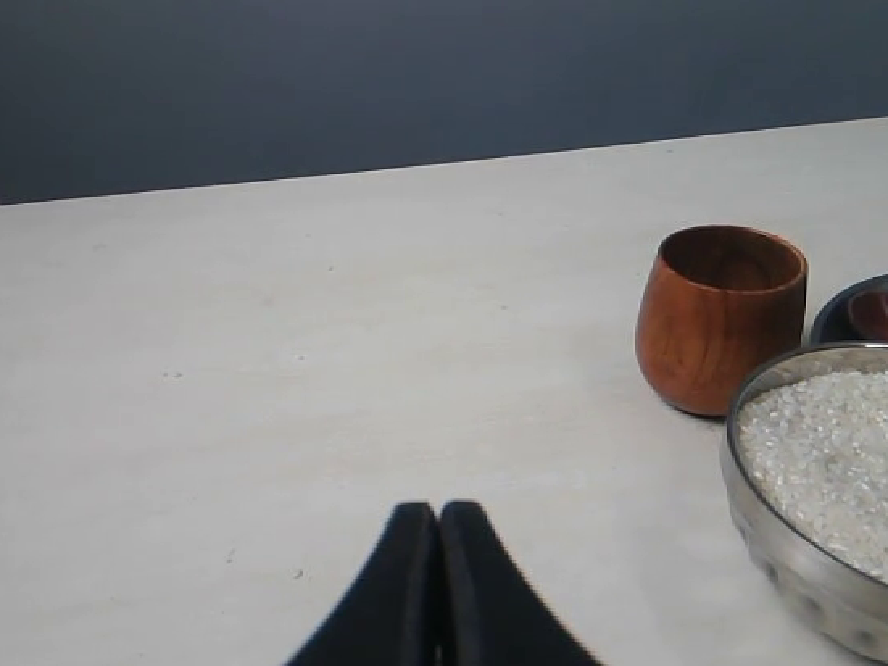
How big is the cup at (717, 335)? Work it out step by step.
Actual span ≈ 9.7 cm
Endpoints: (701, 417), (739, 227)
Span in the image = sqrt((739 - 701)^2 + (417 - 227)^2) = 194 px
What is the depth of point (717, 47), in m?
0.937
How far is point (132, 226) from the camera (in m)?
0.602
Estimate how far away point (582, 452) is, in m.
0.380
